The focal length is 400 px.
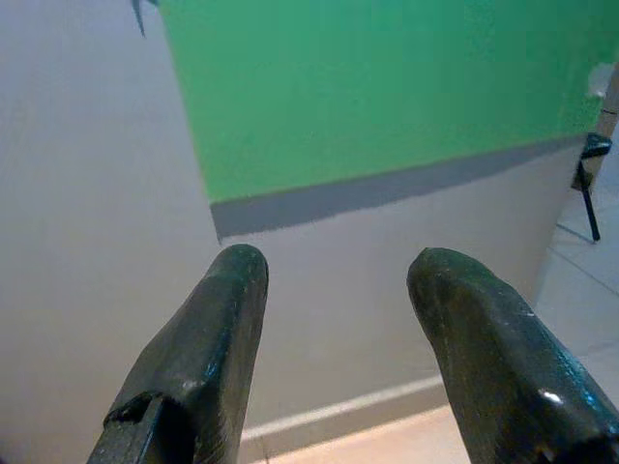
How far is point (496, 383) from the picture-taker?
63 millimetres

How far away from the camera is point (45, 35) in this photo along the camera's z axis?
1.258 ft

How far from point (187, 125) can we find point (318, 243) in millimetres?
250

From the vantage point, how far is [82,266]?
0.52 meters

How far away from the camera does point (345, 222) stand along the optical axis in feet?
1.92

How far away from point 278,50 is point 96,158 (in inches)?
9.60

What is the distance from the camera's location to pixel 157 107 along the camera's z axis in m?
0.44

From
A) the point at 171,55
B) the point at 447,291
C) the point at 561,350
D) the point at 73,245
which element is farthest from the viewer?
the point at 73,245

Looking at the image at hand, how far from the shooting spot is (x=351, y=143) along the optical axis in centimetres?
50.8

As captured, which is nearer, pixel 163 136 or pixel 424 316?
pixel 424 316

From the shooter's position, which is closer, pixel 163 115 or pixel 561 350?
pixel 561 350

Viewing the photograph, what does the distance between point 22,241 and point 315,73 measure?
1.357 ft

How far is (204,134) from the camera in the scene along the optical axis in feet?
1.50

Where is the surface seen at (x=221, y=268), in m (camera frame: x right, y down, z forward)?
(-0.020, 0.008, 0.083)

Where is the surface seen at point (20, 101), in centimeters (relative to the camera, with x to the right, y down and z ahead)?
(-30.9, -13.7, 40.6)

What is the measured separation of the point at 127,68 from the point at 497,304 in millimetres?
456

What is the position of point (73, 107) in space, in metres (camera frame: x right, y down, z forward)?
(-0.263, -0.136, 0.420)

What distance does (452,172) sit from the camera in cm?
58.9

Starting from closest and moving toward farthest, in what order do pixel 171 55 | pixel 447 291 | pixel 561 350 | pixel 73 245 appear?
pixel 561 350
pixel 447 291
pixel 171 55
pixel 73 245

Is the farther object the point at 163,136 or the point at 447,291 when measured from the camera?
the point at 163,136

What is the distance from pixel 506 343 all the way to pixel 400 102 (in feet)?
1.57

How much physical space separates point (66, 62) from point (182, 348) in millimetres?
455

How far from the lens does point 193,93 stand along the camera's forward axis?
0.43m
